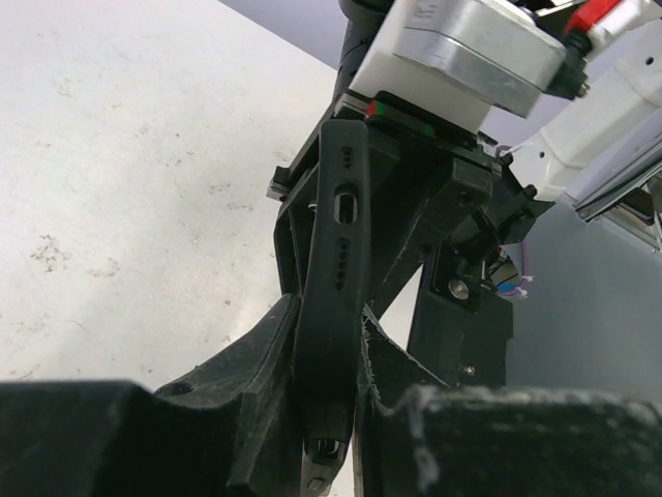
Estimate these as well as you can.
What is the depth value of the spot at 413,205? 19.1 cm
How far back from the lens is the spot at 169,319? 40.1 cm
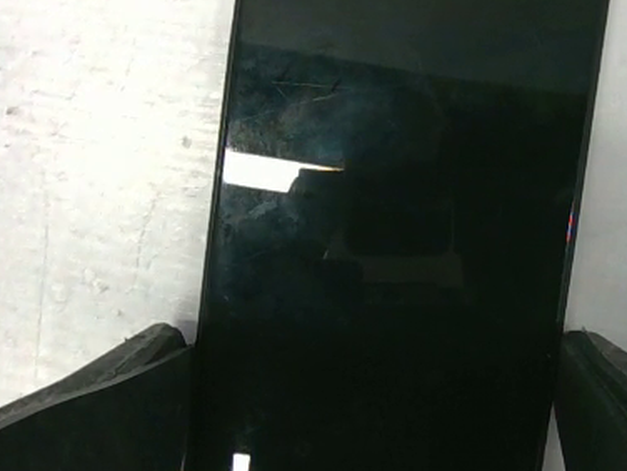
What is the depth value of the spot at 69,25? 15.3 cm
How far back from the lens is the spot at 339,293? 14.4 cm
